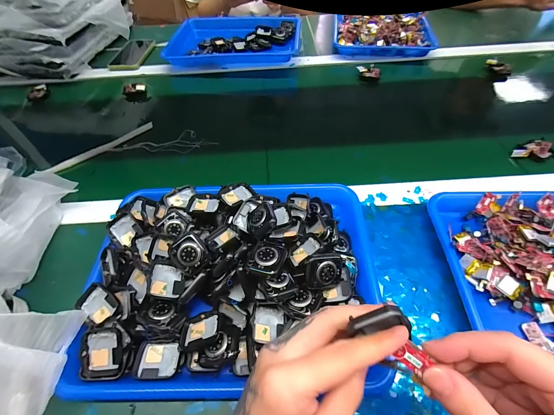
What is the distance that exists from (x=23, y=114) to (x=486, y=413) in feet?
3.50

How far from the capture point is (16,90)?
2.403 feet

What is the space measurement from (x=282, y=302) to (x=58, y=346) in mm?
228

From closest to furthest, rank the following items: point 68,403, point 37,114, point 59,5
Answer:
point 68,403 < point 59,5 < point 37,114

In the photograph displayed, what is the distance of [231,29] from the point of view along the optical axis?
0.77 meters

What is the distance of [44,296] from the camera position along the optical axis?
1.145 ft

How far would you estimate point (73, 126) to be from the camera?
0.77 meters

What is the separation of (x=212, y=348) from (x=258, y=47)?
2.181 feet

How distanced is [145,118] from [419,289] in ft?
3.18

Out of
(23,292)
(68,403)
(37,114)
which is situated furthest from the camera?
(37,114)

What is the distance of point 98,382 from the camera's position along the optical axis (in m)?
0.26

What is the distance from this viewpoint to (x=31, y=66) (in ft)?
2.10

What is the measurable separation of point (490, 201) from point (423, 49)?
1.482 feet

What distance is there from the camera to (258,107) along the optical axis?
1013mm

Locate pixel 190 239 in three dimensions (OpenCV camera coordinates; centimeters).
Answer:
(-9.7, 3.6, 30.3)

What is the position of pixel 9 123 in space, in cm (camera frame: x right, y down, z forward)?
(-74.2, -23.4, 75.0)

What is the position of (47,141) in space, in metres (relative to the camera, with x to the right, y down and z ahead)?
(-0.687, -0.196, 0.808)

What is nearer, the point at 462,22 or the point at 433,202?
the point at 433,202

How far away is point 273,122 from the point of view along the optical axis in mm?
1062

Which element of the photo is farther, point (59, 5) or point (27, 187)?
point (59, 5)

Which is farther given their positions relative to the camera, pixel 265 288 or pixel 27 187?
pixel 27 187

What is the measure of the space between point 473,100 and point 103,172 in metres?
1.27

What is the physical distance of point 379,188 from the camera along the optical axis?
0.41 m
